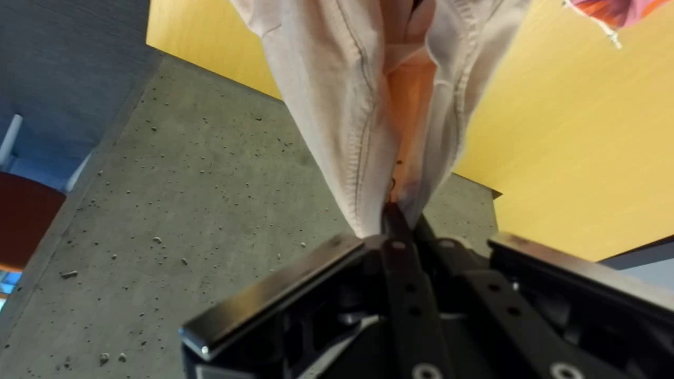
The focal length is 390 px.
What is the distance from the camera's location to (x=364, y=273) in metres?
0.124

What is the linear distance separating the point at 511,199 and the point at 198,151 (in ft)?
2.244

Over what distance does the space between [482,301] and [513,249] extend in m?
0.035

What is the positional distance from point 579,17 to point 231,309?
24.54 inches

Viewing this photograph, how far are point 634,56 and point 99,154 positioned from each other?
2.546 feet

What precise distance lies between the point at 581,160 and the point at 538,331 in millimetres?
813

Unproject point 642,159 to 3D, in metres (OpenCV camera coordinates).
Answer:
(0.588, -0.058, 0.742)

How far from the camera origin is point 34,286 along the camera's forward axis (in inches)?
16.44

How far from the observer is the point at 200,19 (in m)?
0.589

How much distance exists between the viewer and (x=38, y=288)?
0.418 metres

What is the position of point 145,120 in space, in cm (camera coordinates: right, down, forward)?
(-28.3, -10.2, 57.4)

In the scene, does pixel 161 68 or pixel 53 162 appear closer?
pixel 161 68

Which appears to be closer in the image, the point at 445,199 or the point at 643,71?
the point at 643,71

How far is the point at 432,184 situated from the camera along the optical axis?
15.8cm

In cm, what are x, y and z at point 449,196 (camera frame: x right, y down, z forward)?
(23.3, 1.4, 79.2)

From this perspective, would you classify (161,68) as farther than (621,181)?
No

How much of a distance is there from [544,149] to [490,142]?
0.351ft

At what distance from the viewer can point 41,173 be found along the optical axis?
2.259 m

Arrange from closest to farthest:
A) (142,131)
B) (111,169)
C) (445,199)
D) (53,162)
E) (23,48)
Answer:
(111,169)
(142,131)
(445,199)
(23,48)
(53,162)

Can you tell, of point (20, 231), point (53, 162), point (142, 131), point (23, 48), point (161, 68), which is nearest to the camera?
point (142, 131)

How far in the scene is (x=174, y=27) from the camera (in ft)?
1.979

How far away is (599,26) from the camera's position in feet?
1.766

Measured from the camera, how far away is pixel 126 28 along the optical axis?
146.5 centimetres
